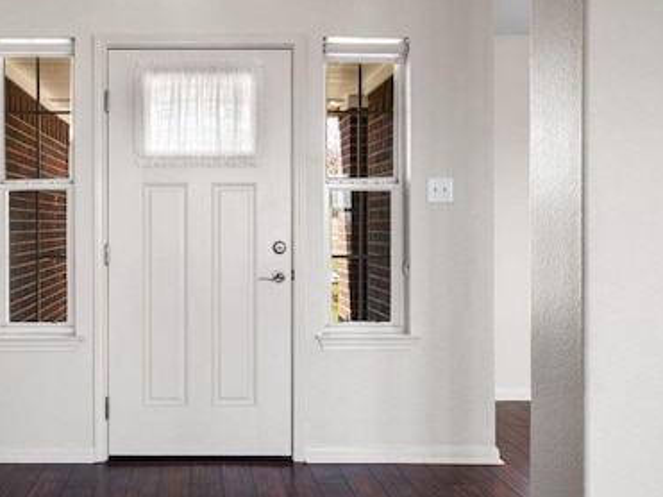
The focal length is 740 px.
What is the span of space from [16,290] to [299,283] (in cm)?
139

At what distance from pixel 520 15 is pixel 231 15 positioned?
83.0 inches

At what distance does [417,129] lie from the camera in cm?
362

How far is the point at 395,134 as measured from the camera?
3.71 m

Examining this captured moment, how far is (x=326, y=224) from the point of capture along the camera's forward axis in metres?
3.66

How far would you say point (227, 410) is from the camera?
362cm

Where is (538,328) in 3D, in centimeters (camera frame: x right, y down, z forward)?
(67, 26, 248)

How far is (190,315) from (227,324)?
0.19 meters

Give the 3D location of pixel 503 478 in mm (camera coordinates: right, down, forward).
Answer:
(773, 1039, 3485)

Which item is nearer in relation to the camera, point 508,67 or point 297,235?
point 297,235

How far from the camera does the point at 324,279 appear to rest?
3.64 m

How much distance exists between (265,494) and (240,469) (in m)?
0.34

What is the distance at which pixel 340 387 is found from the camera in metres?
3.65

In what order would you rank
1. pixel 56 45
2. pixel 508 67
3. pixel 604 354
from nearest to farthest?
pixel 604 354 → pixel 56 45 → pixel 508 67

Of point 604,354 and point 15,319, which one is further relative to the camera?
point 15,319

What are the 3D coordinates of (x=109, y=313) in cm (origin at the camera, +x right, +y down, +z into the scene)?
(-108, 32, 355)

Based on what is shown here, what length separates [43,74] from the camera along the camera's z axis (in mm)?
3531

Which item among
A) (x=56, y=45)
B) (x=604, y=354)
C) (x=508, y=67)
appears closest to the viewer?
(x=604, y=354)

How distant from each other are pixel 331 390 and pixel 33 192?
5.77ft

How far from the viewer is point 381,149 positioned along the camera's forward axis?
3725mm

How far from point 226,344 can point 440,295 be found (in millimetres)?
1071

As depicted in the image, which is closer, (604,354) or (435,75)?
(604,354)

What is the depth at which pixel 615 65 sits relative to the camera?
7.05ft
